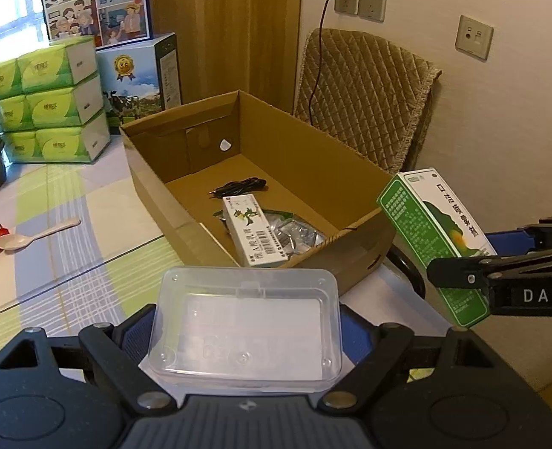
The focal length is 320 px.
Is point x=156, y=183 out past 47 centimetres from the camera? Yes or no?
No.

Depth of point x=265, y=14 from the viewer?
79.5 centimetres.

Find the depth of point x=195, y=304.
12.7 centimetres.

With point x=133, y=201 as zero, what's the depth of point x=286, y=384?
-36.5 centimetres.

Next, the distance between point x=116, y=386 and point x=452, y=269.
18.3 centimetres.

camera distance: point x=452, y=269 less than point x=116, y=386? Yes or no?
No.

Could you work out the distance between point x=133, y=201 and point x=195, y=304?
40.7 centimetres.

